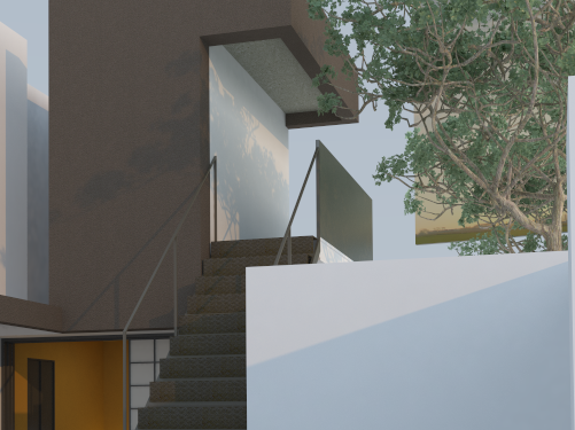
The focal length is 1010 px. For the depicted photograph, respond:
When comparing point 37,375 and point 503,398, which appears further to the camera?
point 37,375

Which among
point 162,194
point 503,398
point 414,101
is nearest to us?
point 503,398

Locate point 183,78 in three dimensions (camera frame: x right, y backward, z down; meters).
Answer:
(-1.10, -10.93, -1.41)

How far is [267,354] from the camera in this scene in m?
7.95

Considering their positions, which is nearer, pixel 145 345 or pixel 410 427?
pixel 410 427

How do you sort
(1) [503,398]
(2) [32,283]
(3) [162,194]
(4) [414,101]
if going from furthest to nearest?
(2) [32,283]
(3) [162,194]
(4) [414,101]
(1) [503,398]

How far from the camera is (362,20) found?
940 centimetres

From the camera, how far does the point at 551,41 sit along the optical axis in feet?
32.4

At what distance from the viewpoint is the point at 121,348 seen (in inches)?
563

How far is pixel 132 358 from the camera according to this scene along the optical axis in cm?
1135

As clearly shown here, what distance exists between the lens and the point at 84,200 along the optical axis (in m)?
11.0

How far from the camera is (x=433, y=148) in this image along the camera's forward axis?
11075 millimetres

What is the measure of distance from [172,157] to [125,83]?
100 centimetres

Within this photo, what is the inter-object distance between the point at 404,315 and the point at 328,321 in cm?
59

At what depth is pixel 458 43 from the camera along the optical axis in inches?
389

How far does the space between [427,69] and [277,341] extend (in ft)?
10.1

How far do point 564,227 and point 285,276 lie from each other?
14.4 metres

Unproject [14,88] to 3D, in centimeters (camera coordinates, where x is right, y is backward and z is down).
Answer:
(-331, -1258, -151)

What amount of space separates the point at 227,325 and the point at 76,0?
4.20m

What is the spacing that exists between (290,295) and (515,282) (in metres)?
1.71

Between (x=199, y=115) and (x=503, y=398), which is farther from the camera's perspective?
(x=199, y=115)

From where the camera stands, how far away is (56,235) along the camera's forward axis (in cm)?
1100

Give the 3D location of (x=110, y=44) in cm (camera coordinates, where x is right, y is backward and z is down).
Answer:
(-190, -1123, -181)
